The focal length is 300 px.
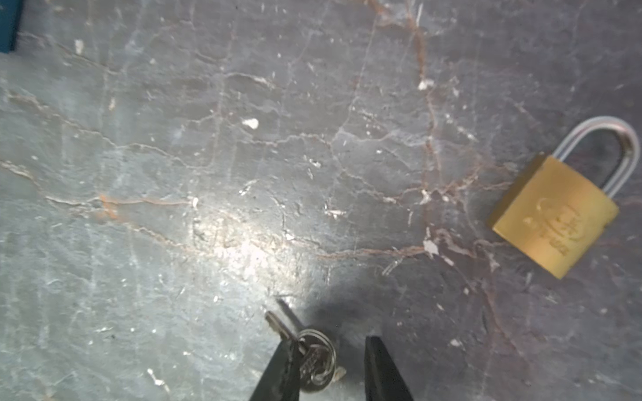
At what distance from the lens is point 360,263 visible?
0.102m

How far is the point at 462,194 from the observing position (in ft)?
0.303

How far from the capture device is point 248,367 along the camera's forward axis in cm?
11.6

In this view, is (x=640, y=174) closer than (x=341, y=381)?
Yes

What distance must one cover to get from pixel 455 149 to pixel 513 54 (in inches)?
1.20

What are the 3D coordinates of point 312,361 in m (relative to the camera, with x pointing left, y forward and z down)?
(0.003, 0.109, 0.054)

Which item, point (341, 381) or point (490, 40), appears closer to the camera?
point (490, 40)

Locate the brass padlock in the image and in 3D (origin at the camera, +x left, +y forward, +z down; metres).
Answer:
(555, 214), at (-0.064, 0.078, 0.004)

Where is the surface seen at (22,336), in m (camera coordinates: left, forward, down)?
(0.129, 0.135, 0.055)

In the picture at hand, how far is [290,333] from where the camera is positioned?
0.362 ft

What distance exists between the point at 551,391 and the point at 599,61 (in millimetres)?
97

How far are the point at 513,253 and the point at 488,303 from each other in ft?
0.056

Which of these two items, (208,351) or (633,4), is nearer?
(633,4)

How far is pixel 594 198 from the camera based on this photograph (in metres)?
0.076

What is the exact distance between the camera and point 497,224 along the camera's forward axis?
3.24 inches

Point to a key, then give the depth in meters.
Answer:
(317, 361), 0.109 meters

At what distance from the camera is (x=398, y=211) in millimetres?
97

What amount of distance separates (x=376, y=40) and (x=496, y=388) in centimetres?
11.4

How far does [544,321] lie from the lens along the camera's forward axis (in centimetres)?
9.3

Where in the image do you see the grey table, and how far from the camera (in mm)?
[190, 144], 108 mm
